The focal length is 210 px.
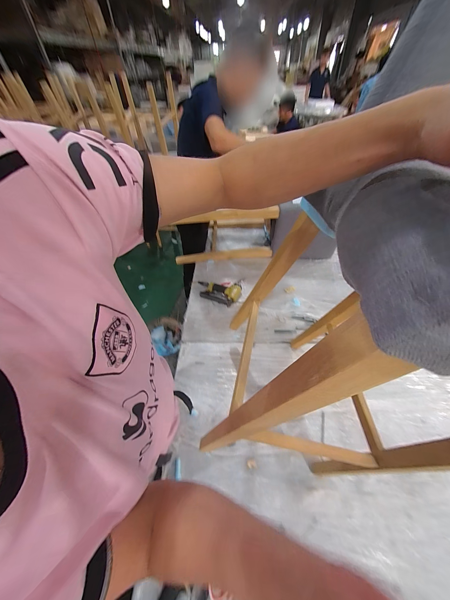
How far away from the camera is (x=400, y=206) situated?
169 mm

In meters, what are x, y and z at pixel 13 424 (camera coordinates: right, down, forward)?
(-0.150, 0.089, 0.151)

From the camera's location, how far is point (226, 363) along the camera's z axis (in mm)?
870

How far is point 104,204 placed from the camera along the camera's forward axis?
0.640ft

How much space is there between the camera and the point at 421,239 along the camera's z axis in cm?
14.2

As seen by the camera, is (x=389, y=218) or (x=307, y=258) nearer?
(x=389, y=218)

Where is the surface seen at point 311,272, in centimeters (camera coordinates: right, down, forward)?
(50.9, -15.9, 124.4)

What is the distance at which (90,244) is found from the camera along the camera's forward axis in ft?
0.646

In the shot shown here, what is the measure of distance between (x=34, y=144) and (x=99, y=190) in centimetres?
4.6

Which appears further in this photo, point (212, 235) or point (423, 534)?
point (212, 235)

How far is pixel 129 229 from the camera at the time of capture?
23.4cm

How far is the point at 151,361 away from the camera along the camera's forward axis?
36.6 cm

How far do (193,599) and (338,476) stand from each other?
1.526 ft

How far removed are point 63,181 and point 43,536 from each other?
272mm

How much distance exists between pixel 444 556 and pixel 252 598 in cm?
72.3

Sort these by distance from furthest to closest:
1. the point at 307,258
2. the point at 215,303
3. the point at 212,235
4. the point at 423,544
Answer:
the point at 212,235
the point at 307,258
the point at 215,303
the point at 423,544

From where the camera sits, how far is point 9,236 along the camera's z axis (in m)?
0.155

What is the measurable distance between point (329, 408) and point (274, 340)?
31.9 centimetres

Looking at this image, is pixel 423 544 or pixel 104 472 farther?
pixel 423 544

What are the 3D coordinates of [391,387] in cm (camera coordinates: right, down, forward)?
(62.7, 32.9, 79.6)

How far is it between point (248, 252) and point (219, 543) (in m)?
1.276

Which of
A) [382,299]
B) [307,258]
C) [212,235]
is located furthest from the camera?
[212,235]

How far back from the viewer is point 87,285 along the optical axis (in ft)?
0.654
